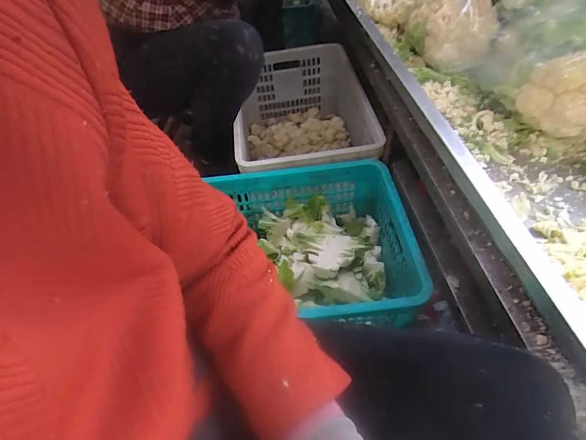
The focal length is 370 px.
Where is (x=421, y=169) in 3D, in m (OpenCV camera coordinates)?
(0.219, -0.085, 0.630)

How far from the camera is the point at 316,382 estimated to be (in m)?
0.288

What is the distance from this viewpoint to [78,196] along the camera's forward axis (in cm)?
14.3

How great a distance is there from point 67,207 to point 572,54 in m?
0.697

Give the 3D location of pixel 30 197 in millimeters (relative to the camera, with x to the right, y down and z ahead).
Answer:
(-98, -8, 139)

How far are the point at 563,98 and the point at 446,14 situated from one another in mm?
301

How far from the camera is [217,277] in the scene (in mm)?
325

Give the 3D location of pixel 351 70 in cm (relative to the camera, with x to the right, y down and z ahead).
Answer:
(17.3, -43.9, 109.2)

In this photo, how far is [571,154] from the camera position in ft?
2.106

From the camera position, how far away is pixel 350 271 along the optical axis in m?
0.749

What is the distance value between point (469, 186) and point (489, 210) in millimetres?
42

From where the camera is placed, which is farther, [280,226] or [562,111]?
[280,226]

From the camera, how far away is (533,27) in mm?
713

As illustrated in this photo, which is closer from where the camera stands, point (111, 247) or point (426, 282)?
point (111, 247)

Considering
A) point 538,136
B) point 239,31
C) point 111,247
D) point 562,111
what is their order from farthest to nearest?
point 239,31
point 538,136
point 562,111
point 111,247

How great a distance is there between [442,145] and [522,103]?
20.4cm

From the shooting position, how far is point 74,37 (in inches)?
5.83

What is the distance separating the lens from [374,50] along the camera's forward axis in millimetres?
777

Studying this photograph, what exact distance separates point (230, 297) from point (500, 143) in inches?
22.92

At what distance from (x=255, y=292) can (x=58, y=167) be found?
0.213m

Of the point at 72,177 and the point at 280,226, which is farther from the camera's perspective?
the point at 280,226

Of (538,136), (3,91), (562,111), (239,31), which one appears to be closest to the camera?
(3,91)

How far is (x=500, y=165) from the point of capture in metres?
0.618
